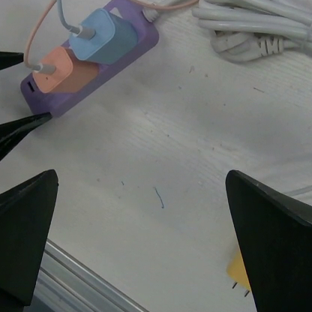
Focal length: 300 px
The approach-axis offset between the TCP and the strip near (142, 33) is 0.162 metres.
